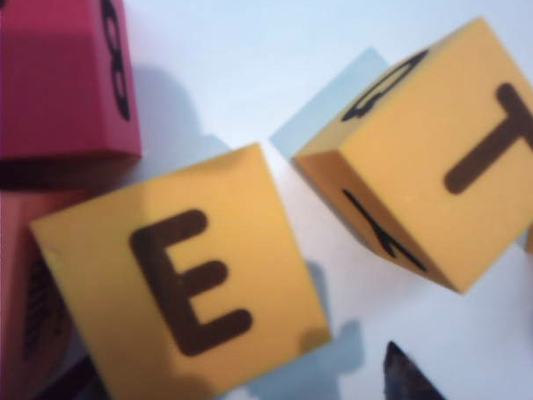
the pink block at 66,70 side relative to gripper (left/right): left
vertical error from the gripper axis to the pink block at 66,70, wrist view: up: 6cm
